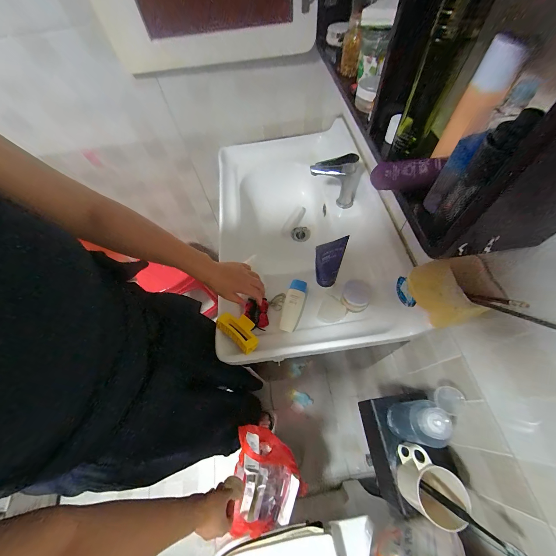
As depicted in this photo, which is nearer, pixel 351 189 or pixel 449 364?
pixel 449 364

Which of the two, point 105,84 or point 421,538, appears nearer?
point 421,538

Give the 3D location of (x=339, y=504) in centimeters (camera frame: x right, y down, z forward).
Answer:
(24.9, 91.1, 94.8)

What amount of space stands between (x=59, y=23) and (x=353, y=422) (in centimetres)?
165.6

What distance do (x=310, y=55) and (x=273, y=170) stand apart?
1.059 feet

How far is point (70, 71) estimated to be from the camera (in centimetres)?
68.3

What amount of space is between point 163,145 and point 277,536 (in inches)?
51.61

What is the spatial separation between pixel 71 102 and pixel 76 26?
0.22m

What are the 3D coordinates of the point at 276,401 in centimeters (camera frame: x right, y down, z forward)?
(-1.0, 60.6, 116.1)

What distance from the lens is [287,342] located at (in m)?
0.53

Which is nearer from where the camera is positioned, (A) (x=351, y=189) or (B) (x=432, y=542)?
(B) (x=432, y=542)

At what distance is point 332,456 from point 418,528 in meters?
0.69

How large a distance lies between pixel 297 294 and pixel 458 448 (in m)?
0.44

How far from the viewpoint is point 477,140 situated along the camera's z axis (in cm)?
23.7

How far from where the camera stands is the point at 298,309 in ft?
1.89

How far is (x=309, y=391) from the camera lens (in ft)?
3.82

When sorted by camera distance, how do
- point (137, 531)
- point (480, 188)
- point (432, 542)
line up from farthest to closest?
point (432, 542) → point (137, 531) → point (480, 188)

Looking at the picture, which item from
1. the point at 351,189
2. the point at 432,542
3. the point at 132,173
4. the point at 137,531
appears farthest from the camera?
the point at 132,173

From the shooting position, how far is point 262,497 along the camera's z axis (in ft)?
2.30

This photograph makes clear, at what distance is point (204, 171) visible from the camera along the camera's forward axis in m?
0.99

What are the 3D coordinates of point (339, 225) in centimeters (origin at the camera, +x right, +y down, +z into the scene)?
(20.3, -17.6, 78.5)

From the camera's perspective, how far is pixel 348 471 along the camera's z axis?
1004 mm

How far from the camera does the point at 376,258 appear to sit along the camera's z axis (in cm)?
62.2
